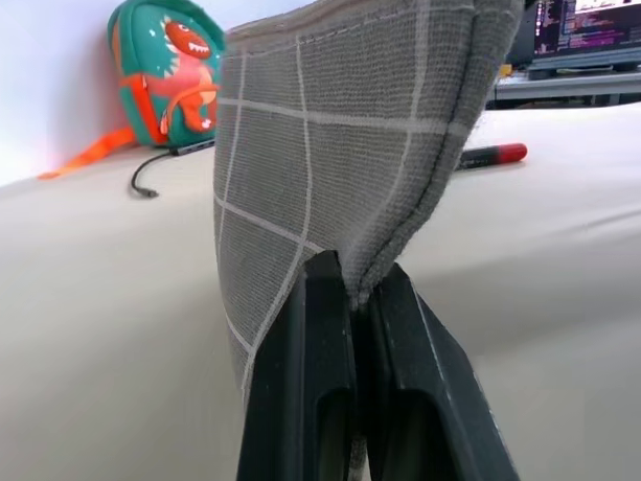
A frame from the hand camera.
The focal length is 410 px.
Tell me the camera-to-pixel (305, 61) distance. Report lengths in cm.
Depth: 11.1 cm.

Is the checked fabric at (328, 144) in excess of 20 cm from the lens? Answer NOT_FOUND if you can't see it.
no

